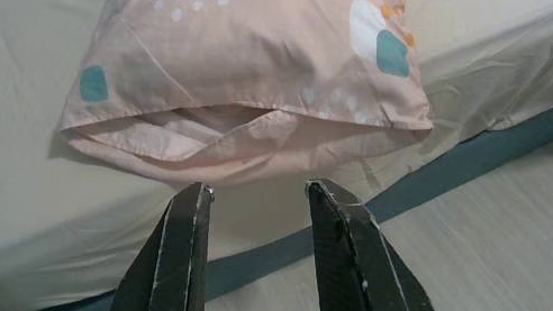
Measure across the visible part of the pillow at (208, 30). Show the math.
Actual span ≈ 37.4 cm
Endpoints: (97, 30), (407, 30)
Span in the image = 407 − 97 = 310 px
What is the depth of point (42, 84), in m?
0.649
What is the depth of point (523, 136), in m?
0.931
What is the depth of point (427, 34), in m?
0.614
